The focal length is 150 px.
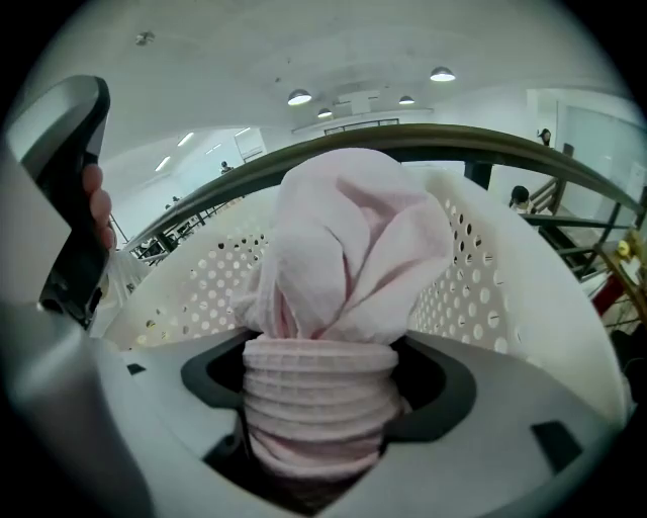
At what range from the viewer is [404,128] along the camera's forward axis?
0.23m

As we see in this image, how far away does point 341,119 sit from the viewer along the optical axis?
5019 millimetres

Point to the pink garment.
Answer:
[344, 244]

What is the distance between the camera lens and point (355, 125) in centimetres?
547.3

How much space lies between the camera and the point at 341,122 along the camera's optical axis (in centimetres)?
522.2

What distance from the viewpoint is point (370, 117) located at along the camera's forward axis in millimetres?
4916

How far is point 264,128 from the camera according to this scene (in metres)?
3.85

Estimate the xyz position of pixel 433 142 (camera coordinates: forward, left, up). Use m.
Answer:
(0.224, -0.217, 0.229)

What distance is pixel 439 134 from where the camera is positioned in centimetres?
21.2

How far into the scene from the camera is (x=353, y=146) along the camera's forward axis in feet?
0.88

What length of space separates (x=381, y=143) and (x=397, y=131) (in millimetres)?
44

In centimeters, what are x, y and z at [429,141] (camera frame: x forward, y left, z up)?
(22.6, -20.9, 23.0)
